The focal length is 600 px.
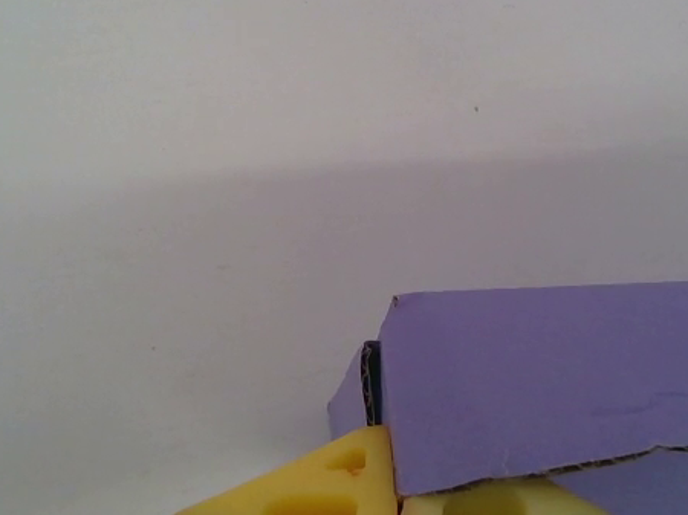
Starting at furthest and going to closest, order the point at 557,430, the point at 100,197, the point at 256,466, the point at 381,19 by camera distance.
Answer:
the point at 381,19 > the point at 100,197 > the point at 256,466 > the point at 557,430

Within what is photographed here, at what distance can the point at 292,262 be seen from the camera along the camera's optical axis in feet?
0.676

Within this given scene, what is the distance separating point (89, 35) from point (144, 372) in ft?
0.418

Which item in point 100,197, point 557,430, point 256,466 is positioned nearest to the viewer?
point 557,430

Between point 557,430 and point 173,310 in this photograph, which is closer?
point 557,430

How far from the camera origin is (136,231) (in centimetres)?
20.6

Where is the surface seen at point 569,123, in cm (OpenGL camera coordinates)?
(8.9, 5.3, -23.0)

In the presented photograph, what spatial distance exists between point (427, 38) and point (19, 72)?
0.152 metres

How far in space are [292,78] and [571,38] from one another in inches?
4.64

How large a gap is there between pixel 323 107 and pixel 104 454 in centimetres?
13.7

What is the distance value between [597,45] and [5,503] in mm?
266

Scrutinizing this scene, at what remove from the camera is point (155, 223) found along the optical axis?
0.207 m

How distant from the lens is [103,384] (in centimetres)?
19.1

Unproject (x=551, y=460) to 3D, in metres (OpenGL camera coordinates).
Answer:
(0.027, -0.026, -0.076)

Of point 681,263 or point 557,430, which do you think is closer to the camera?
point 557,430

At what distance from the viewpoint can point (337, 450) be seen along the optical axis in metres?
0.083

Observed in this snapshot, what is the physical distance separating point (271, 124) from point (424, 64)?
0.215 ft

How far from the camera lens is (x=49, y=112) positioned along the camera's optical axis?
0.712 feet

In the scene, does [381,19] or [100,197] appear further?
[381,19]

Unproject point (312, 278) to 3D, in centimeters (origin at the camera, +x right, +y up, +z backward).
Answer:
(-1.0, -0.7, -20.5)

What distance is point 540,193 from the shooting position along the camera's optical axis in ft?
0.721

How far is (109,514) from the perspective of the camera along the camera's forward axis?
180 mm

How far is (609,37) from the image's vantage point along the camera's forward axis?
0.800 ft
